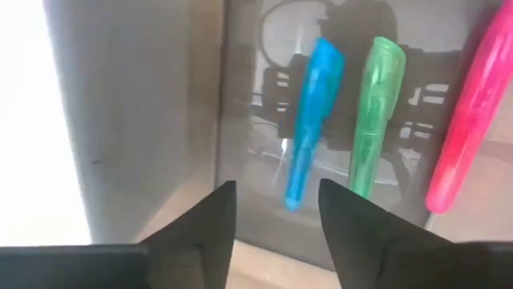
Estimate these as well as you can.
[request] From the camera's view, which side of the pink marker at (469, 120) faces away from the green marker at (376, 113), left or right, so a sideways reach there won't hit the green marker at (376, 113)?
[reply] right
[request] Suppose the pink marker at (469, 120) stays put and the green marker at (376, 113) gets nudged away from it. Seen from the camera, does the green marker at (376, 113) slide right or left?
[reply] left
